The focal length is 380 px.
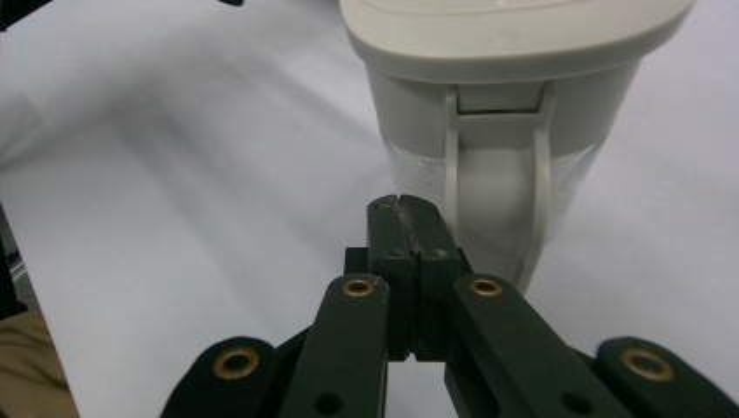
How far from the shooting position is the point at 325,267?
18.1 cm

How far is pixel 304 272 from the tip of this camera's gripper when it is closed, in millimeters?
84

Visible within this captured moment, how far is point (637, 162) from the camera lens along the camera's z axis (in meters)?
0.172

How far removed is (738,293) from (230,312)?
0.206 metres

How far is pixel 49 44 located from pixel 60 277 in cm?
26.3

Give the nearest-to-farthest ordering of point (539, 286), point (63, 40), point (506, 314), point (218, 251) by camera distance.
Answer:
point (506, 314) < point (539, 286) < point (218, 251) < point (63, 40)

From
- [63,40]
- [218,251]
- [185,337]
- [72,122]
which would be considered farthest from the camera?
[63,40]

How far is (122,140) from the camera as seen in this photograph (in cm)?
26.2

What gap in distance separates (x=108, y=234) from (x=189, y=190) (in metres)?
0.053

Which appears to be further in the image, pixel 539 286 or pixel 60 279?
pixel 60 279

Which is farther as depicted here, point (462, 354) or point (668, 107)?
point (668, 107)

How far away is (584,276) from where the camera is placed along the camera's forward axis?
0.153 metres

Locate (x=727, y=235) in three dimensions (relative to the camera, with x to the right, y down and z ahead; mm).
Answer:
(142, 11, 149)

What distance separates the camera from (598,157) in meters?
0.177

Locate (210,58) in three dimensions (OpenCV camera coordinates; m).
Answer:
(-0.120, -0.114, 0.286)

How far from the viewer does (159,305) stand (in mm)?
191

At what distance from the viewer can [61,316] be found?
0.661ft

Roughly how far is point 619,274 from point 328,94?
182mm

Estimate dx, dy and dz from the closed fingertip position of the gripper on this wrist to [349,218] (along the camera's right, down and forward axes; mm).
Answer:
(-19, -1, 79)

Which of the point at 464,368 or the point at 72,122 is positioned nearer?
the point at 464,368

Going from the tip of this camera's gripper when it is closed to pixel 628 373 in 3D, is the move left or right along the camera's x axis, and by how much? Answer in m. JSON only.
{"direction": "right", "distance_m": 0.028}

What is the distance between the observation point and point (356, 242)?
184 millimetres

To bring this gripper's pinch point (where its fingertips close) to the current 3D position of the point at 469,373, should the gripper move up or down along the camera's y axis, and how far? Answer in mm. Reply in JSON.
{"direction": "down", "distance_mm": 23}

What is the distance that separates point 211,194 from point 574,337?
0.194 m

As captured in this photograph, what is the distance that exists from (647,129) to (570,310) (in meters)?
0.100

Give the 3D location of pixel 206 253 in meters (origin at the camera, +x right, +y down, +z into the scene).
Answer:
(-0.086, 0.024, 0.200)

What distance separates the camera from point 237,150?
0.232m
